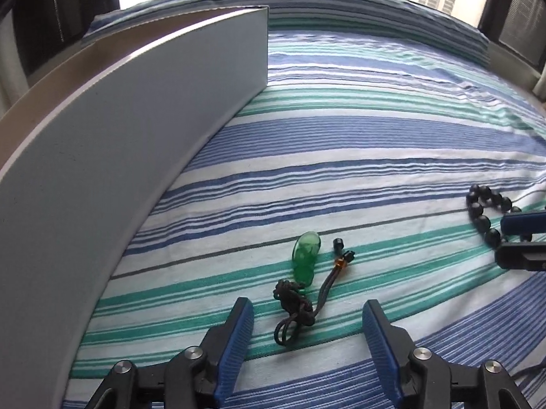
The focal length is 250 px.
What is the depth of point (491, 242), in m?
0.16
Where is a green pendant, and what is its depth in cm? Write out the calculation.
Position in the image: (306, 253)
Endpoints: (292, 255), (316, 261)
Apparent size = √((316 - 292)² + (261 - 255)²) = 25 px
Physical size ≈ 1.4 cm
Distance from the camera = focal length × physical size / apparent size = 250 × 1.4 / 25 = 14.0 cm
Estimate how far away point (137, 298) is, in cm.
11.9
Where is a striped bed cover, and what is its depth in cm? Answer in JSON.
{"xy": [349, 142], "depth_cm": 20.0}
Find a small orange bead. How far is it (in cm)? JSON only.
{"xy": [340, 262], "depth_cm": 13.8}
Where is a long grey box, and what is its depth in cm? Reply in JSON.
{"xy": [125, 133], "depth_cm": 10.3}
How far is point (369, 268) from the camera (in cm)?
14.2
